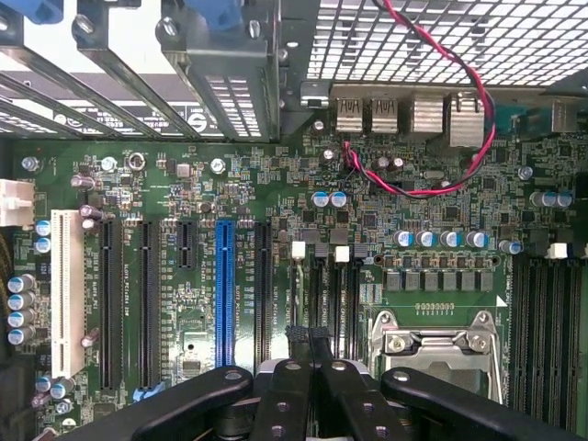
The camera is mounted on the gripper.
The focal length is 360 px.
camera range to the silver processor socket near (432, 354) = 19.5 centimeters
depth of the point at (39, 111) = 14.5 centimeters
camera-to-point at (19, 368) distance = 18.3 centimeters
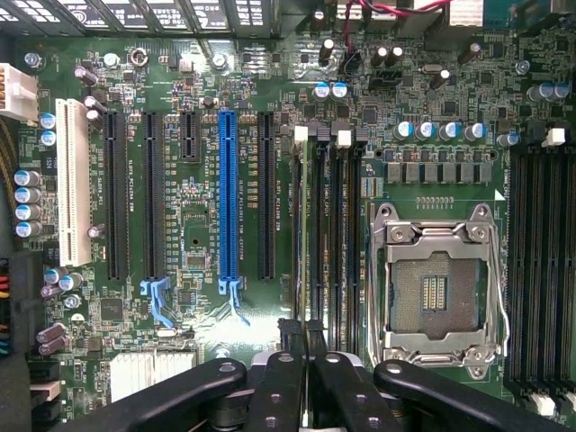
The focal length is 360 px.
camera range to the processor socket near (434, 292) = 20.1 centimeters
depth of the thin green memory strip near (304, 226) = 19.4 centimeters
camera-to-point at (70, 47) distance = 19.0 centimeters
